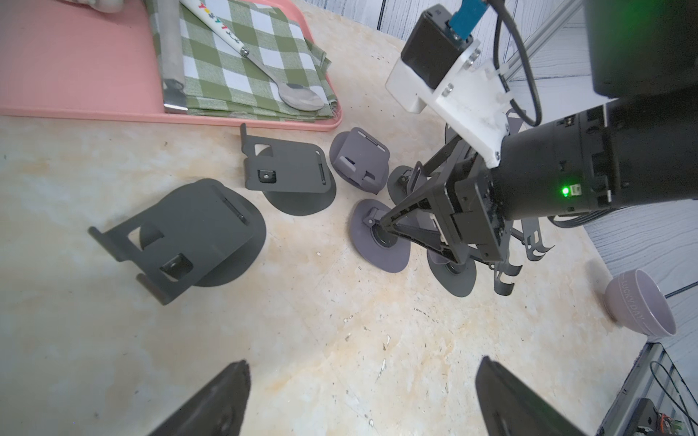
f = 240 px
(1) Tell me the distance from the camera to point [184, 146]. Use m. A rough figure will do.
Solution: ~0.22 m.
(2) Along the viewing direction, how far away is the dark stand at [197, 226] (m)? A rough figure will do.
Solution: ~0.18 m.
(3) Point [469, 122] — depth (m)? A rough figure will do.
Solution: ~0.15 m.
(4) how far past point [518, 201] is point [99, 67], depth-wise
Use m. A rough figure will do.
Solution: ~0.05 m.
(5) Find the depth of point [289, 405]. Use m. A rough figure will do.
Solution: ~0.18 m.
(6) distance from camera to point [530, 41] (m)? A rough figure will do.
Solution: ~0.65 m.
